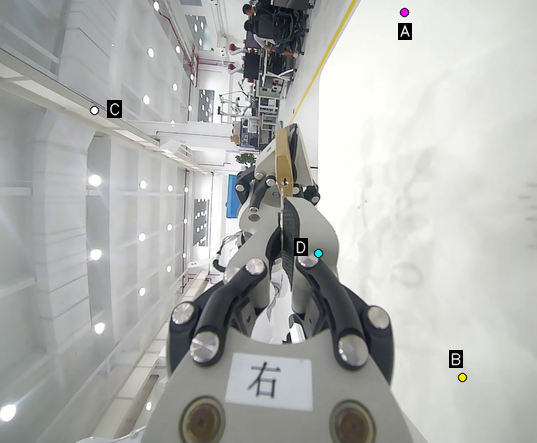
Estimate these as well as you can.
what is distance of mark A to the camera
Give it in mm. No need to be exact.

206

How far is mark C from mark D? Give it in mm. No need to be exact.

3786

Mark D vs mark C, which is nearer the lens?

mark D

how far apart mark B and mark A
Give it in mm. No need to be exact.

358

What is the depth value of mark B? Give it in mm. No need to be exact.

146

